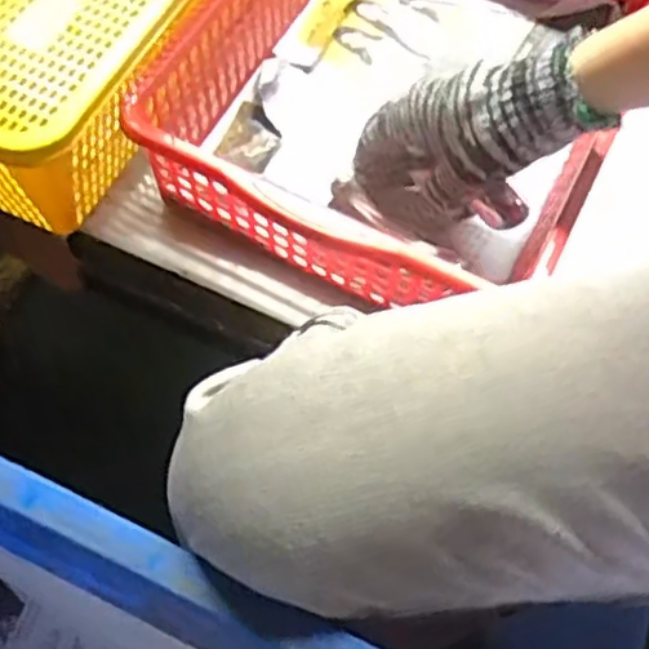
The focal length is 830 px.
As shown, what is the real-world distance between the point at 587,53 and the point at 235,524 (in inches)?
11.60

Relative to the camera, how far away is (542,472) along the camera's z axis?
0.31 meters

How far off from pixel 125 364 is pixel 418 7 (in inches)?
26.02

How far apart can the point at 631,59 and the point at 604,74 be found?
0.01 metres

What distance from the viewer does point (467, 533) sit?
307 mm

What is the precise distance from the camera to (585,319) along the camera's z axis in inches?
13.57

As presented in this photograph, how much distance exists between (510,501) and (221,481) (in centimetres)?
10.6

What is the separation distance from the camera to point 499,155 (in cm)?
45.8

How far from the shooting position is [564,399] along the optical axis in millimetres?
321

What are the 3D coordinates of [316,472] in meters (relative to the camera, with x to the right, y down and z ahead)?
(-0.003, 0.052, 0.291)

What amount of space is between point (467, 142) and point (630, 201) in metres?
0.24

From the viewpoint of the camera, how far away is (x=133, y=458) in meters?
1.17

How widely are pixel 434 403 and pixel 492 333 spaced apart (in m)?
0.04

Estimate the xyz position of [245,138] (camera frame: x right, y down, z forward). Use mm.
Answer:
(-55, -127, 573)

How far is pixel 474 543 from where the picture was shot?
0.31 m

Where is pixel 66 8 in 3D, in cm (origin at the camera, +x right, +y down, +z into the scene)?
(-19.0, -23.1, 60.9)

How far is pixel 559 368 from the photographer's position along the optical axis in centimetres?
32.6

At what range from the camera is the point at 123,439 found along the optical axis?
1.16 metres
